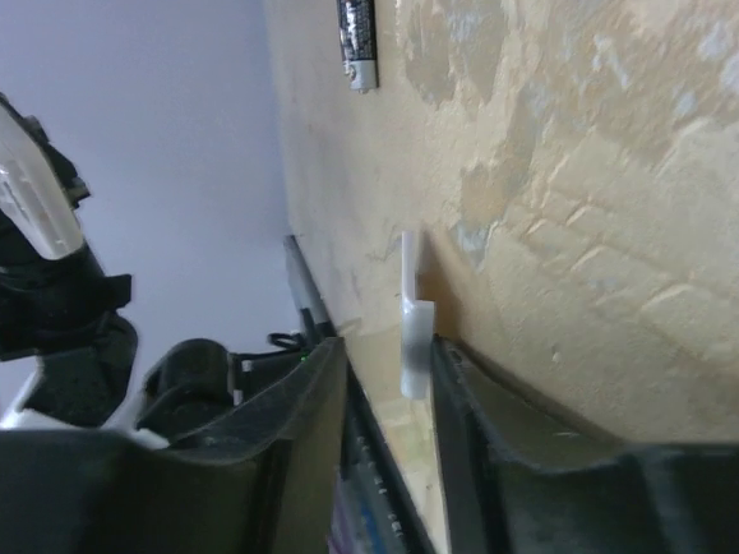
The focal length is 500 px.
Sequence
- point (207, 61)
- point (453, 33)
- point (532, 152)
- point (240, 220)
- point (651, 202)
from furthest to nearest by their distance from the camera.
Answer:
point (240, 220) → point (207, 61) → point (453, 33) → point (532, 152) → point (651, 202)

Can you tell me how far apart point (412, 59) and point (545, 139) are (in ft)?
0.204

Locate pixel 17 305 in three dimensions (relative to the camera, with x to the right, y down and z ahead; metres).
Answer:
(-0.243, 0.020, 0.353)

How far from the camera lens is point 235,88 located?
2.011 ft

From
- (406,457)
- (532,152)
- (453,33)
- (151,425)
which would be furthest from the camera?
(151,425)

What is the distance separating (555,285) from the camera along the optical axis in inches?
3.25

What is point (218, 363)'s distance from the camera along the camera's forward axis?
441 millimetres

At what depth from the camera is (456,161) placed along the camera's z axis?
0.113m

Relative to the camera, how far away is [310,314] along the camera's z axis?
1.696ft

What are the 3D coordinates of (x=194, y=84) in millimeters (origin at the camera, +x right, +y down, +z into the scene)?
(-206, -226, 603)

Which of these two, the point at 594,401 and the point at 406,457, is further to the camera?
the point at 406,457

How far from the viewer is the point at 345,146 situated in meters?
0.228

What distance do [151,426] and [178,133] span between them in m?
0.371

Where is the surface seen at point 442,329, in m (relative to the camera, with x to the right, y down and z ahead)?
(0.021, 0.015, 0.142)

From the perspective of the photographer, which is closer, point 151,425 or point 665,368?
point 665,368

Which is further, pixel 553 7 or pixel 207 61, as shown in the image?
pixel 207 61

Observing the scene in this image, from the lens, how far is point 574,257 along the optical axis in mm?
76

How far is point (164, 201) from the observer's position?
64.5cm

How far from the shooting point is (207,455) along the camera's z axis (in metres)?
0.065

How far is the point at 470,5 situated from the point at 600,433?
81 millimetres

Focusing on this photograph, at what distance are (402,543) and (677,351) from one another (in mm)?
202

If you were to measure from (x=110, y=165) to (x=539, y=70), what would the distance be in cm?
64.3

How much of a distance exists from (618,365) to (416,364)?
0.081 meters
